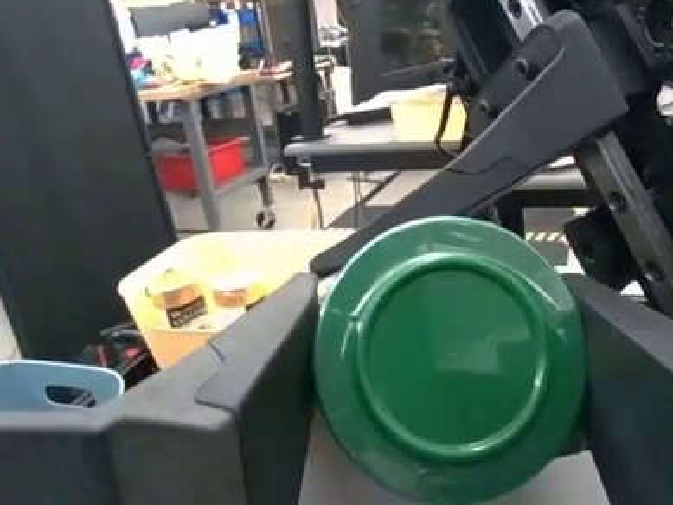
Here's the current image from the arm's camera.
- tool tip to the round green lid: 0.8 in
